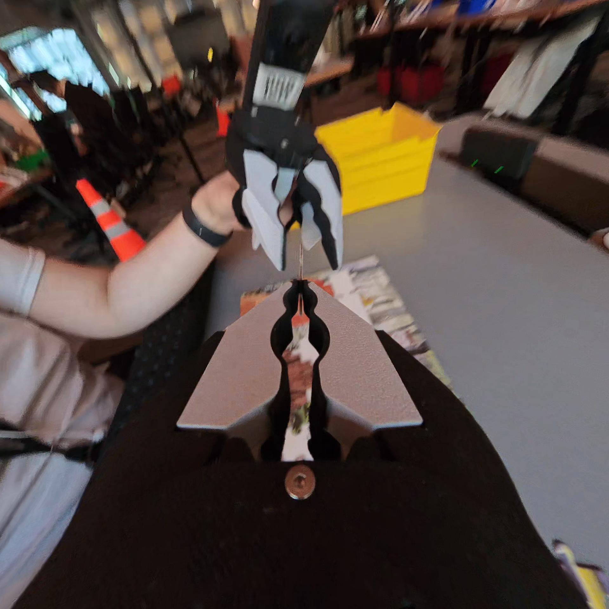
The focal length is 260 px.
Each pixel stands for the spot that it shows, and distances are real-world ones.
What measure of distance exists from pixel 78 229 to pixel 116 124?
3.911ft

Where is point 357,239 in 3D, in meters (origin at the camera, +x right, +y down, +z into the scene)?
(0.089, -0.109, 0.430)

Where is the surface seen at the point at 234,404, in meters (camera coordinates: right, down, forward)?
(-0.019, 0.027, 0.069)

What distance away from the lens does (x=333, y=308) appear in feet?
0.35

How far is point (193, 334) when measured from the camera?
1.144 ft

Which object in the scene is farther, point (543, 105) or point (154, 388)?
point (543, 105)

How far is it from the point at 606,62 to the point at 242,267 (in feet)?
14.33

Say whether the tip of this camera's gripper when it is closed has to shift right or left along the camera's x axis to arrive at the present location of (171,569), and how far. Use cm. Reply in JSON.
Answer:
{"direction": "left", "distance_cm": 1.9}

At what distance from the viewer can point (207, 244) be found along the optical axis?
32.7 centimetres

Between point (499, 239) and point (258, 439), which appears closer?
point (258, 439)

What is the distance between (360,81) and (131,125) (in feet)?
13.03

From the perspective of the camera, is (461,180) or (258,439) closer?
(258,439)

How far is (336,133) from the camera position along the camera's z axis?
56.0cm

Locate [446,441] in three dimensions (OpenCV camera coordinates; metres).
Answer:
(0.034, 0.033, 0.061)

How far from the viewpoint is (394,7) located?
2.24 metres

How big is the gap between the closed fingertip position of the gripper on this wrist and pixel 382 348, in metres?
0.08

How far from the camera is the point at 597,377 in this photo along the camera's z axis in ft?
0.71

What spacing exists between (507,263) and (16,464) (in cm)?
58.3

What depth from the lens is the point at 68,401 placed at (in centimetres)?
31.4

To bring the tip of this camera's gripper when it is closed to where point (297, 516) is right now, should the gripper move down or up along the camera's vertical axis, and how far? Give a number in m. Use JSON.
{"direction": "down", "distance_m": 0.051}

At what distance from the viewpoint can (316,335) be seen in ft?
0.34

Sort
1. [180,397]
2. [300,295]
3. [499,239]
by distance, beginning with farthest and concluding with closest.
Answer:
[499,239] > [300,295] > [180,397]

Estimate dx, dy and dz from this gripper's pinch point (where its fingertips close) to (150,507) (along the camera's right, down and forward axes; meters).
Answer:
(-0.027, 0.050, -0.106)

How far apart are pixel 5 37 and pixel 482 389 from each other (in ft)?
27.32

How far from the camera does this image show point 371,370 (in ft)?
0.26

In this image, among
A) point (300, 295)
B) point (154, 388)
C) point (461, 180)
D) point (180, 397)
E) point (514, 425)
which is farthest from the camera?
point (461, 180)

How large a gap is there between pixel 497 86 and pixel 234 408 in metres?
3.02
